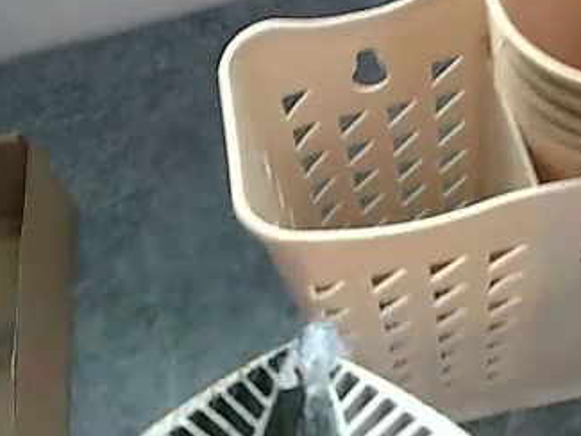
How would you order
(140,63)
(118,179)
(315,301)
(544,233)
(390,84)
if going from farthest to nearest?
1. (140,63)
2. (118,179)
3. (390,84)
4. (315,301)
5. (544,233)

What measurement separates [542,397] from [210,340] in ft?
0.470

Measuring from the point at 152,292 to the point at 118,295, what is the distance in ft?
0.055

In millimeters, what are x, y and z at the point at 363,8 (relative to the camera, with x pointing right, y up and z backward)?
(41, 118, -456)

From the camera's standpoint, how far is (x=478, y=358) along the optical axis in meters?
0.269

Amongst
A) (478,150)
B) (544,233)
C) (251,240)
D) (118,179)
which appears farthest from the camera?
(118,179)

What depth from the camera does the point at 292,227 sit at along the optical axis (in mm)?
266

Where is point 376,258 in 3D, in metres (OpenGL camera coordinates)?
(0.021, -0.010, -0.198)

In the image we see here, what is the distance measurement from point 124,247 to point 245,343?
3.36 inches

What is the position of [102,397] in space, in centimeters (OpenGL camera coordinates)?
(-8.1, -7.8, -35.4)

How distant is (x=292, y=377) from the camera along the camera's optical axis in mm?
126

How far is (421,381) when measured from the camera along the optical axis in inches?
11.04

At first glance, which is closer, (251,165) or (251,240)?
(251,165)

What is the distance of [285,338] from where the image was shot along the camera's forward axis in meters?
0.350

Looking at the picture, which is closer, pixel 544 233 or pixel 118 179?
pixel 544 233

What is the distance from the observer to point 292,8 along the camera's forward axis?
470 millimetres

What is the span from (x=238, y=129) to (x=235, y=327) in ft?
0.548

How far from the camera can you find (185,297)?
37.3cm

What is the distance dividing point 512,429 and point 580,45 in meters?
0.151

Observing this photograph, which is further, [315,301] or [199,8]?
[199,8]

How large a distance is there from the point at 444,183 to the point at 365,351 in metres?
0.079

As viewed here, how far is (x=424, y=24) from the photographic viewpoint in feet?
0.756

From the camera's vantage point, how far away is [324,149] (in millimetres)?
271
